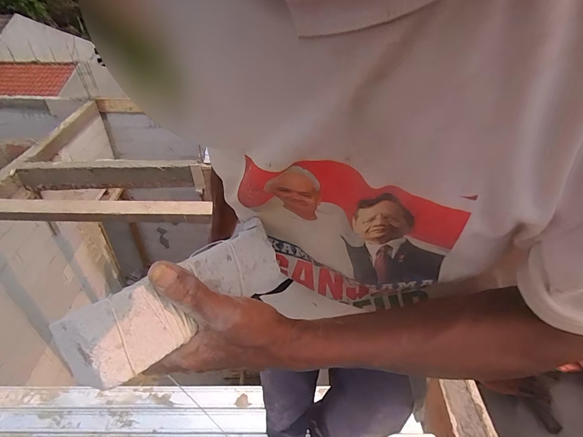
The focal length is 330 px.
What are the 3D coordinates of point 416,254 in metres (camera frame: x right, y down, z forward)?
(0.115, 0.033, 0.312)

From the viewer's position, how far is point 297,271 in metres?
0.40

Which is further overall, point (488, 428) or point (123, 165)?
point (123, 165)

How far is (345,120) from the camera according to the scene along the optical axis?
0.648 feet

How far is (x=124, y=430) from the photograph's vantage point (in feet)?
3.60

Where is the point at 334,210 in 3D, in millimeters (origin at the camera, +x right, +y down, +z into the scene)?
(37, -7, 292)

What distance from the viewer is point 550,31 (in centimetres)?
13.6

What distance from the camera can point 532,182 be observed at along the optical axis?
175 mm

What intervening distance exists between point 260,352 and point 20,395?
1485 millimetres

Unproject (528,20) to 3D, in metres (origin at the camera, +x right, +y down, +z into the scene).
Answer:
(0.093, -0.078, 0.136)

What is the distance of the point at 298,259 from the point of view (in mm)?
394

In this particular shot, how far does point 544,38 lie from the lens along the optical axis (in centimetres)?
13.7

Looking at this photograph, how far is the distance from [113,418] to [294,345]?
1.23 meters

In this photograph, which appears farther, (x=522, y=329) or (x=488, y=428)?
(x=488, y=428)

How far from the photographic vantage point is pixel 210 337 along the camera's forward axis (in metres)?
0.26

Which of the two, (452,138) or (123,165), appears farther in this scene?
(123,165)

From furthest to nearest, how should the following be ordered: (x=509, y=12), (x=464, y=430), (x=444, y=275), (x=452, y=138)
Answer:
1. (x=464, y=430)
2. (x=444, y=275)
3. (x=452, y=138)
4. (x=509, y=12)

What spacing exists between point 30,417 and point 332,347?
142.8cm

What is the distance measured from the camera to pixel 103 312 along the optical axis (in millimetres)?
216

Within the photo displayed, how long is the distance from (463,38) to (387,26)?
0.03 m

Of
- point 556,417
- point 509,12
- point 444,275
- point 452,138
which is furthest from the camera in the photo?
point 556,417

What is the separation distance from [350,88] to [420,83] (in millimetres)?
36

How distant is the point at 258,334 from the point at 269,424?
901 mm
